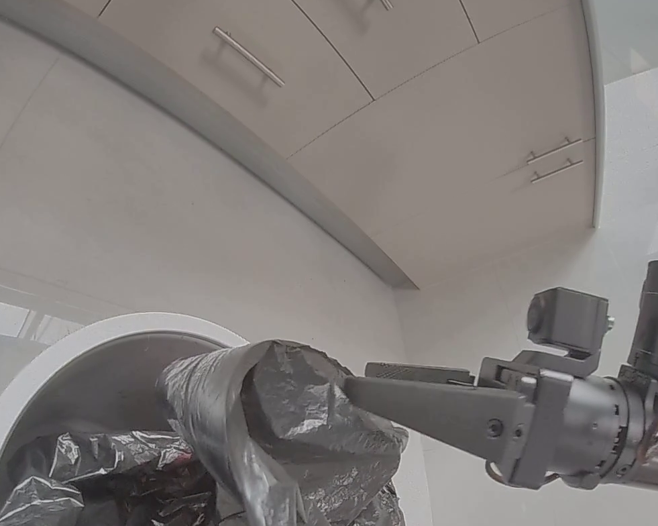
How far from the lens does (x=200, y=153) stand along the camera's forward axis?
0.713 m

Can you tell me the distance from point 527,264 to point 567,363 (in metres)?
1.140

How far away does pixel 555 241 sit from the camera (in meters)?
1.120

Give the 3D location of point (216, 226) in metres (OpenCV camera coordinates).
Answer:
(-0.210, -0.075, 0.655)

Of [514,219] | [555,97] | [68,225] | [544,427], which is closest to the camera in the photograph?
[544,427]

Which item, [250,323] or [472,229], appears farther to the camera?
[472,229]

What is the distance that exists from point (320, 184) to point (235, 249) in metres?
0.292

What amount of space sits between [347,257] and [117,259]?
0.786 m

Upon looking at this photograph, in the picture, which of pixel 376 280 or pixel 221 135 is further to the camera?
pixel 376 280

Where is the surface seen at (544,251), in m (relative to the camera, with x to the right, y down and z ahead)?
(0.738, -0.072, 1.129)

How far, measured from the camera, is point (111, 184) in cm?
48.2

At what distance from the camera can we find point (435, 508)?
0.937 meters

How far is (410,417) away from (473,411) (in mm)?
25

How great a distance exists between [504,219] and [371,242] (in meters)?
0.412

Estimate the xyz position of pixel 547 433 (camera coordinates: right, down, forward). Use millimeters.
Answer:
(93, 64, 120)

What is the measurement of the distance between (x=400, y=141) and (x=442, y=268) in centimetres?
59.0

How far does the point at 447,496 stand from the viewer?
3.084 feet

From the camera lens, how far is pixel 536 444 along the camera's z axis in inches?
4.71

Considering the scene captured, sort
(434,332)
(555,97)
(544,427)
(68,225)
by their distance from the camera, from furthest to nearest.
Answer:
(434,332)
(555,97)
(68,225)
(544,427)

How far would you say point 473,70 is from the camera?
638 millimetres

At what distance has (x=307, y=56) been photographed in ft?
1.947

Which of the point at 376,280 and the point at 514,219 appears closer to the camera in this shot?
the point at 514,219

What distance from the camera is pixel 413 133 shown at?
0.758 m
